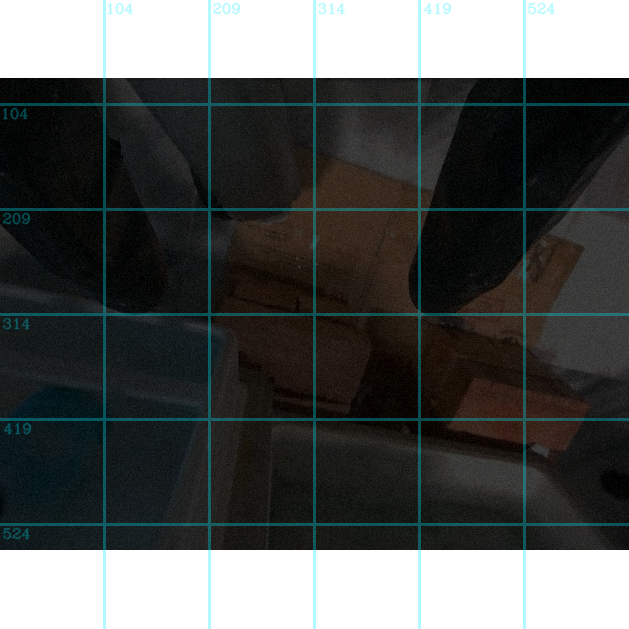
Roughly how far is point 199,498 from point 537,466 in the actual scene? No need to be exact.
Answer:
about 51 centimetres
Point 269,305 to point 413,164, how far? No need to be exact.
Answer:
about 33 centimetres
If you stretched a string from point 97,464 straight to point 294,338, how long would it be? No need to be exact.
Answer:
about 26 centimetres
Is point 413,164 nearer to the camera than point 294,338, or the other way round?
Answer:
point 294,338
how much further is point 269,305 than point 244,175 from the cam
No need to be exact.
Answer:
about 32 centimetres
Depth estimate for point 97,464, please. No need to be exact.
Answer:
about 33 centimetres
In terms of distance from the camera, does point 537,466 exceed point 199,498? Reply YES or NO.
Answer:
YES
